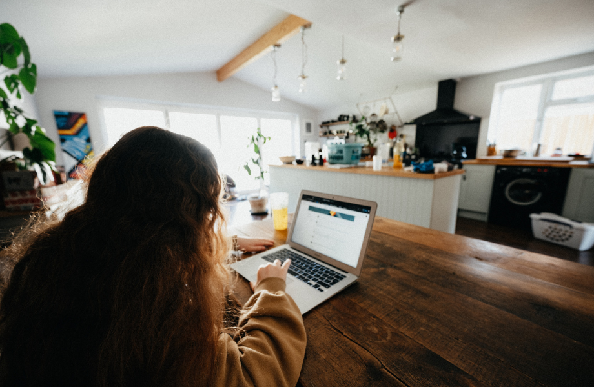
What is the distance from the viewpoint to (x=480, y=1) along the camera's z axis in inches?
77.2

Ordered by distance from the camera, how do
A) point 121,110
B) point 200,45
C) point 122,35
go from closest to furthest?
1. point 122,35
2. point 200,45
3. point 121,110

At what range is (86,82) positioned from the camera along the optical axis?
11.5ft

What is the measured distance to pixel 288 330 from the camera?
17.8 inches

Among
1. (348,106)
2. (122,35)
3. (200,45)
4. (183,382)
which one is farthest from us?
(348,106)

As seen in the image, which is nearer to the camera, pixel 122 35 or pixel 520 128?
pixel 122 35

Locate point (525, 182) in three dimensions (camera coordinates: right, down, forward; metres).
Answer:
(2.96, -0.14, 2.88)

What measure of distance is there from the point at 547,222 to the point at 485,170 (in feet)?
3.30

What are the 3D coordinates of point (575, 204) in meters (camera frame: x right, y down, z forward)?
(3.27, 0.13, 2.61)

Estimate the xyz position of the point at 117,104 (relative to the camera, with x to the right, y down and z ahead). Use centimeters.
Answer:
(-321, -160, 397)

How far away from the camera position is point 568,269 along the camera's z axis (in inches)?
26.8

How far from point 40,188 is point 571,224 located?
475 centimetres

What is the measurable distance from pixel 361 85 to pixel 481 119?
224cm

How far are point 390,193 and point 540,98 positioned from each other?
330 centimetres

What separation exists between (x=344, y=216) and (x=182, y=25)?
10.7 ft

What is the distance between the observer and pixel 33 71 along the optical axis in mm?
1524

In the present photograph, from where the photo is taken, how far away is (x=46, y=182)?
171 cm

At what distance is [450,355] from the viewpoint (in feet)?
1.36

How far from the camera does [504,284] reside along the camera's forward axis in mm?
620

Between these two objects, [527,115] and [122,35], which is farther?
[527,115]

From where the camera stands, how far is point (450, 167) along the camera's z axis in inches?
82.4

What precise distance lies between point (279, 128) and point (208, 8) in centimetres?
375

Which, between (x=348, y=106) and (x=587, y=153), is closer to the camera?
(x=587, y=153)
